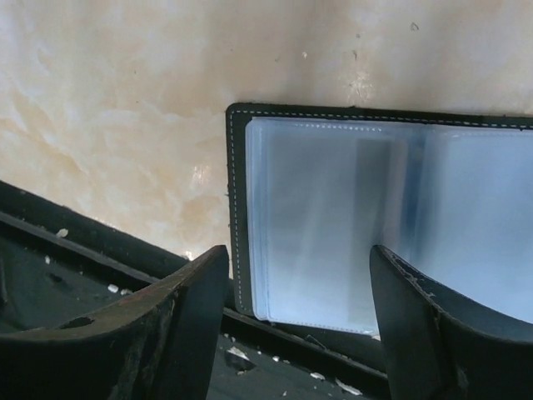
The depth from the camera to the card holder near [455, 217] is 139 millimetres.
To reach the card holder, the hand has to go right.
